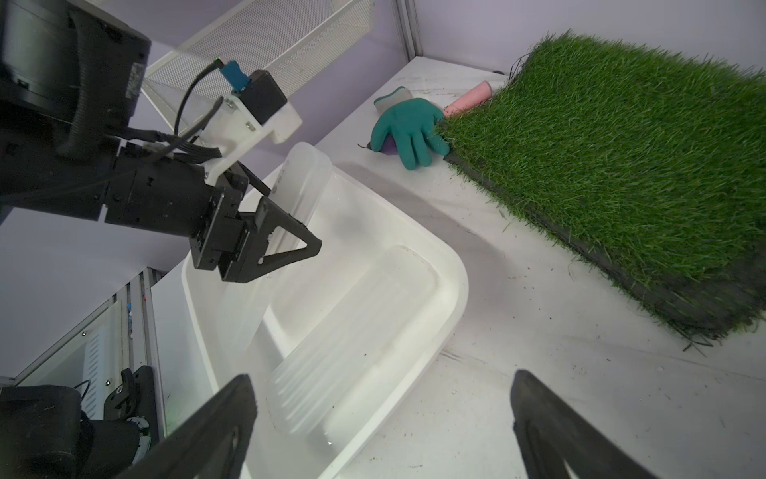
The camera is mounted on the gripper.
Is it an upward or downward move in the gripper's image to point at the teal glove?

up

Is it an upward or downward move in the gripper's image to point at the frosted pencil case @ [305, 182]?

up

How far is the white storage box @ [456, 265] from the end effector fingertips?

around 16.5 centimeters

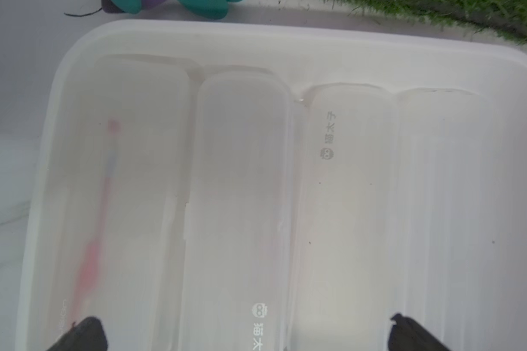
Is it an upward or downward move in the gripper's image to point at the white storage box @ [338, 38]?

up

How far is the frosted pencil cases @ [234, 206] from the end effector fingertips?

around 12.2 centimeters

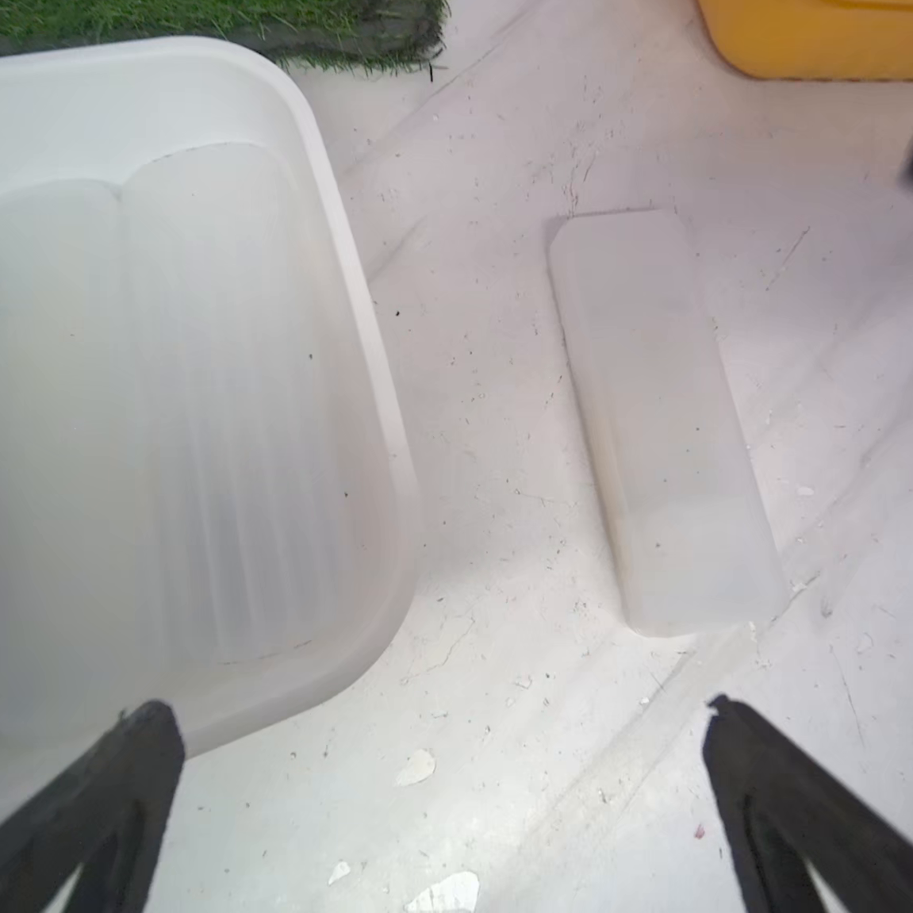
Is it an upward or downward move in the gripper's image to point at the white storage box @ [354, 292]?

up

